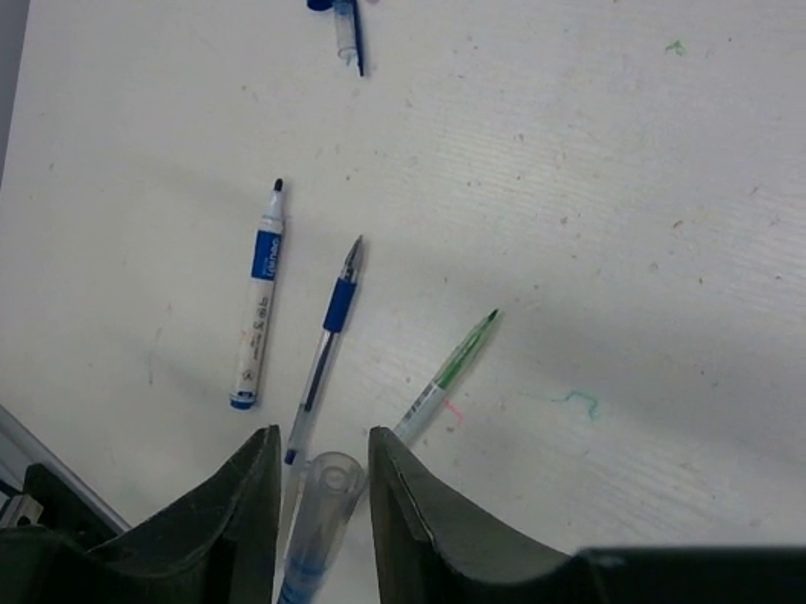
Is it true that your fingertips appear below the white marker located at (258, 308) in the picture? Yes.
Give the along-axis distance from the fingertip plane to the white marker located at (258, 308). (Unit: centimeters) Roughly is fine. Looks like 16 cm.
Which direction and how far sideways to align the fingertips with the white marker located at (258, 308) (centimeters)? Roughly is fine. 4 cm to the left, roughly.
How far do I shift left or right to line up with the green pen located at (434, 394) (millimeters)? It's 53 mm to the right.
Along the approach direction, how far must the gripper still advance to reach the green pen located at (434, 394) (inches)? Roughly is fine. About 4 in, forward only.
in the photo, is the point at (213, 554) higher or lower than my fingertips The point at (213, 554) is lower in the photo.
